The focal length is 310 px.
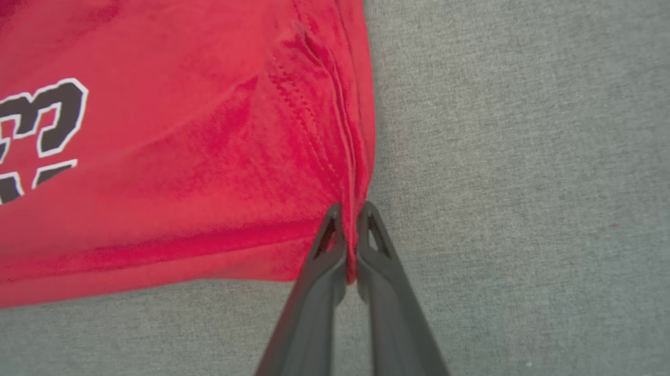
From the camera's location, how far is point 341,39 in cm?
14.7

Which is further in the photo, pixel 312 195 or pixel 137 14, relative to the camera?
pixel 137 14

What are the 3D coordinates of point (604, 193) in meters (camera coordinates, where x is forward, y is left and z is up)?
(0.127, -0.113, -0.002)

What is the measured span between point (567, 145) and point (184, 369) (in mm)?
212

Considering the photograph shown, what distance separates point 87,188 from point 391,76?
160 millimetres

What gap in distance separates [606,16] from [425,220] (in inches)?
4.82

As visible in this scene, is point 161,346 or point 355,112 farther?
point 161,346

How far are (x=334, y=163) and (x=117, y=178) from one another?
0.11 meters

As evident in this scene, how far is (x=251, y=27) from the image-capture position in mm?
156

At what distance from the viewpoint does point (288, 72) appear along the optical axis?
0.15 meters

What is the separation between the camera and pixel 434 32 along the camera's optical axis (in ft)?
0.47

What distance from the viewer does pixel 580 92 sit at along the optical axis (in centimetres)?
13.1

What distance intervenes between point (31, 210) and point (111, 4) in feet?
0.39

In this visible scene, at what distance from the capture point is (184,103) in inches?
6.14

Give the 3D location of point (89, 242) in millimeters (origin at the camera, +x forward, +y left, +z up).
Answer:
(159, 126, -28)

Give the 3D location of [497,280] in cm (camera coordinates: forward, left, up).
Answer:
(13.4, -7.0, -4.0)

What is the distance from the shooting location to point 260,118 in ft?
0.49

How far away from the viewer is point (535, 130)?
0.13m

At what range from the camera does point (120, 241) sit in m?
0.16

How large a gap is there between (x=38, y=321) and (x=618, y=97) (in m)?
0.31

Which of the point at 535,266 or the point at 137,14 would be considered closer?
the point at 535,266
